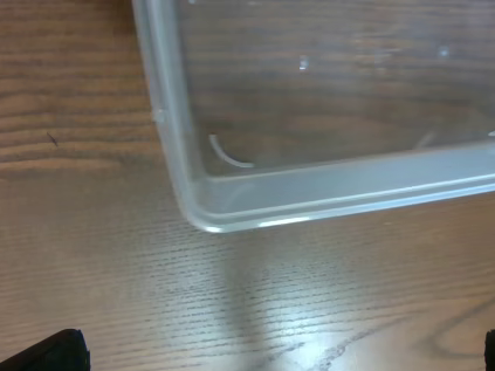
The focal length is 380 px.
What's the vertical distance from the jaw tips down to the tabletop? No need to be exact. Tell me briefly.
To bring its tips level with the tabletop, the hand must descend 223 mm.
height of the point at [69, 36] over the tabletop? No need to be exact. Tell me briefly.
The point at [69, 36] is 0 mm above the tabletop.
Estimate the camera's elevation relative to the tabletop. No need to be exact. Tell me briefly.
The camera is 304 mm above the tabletop.
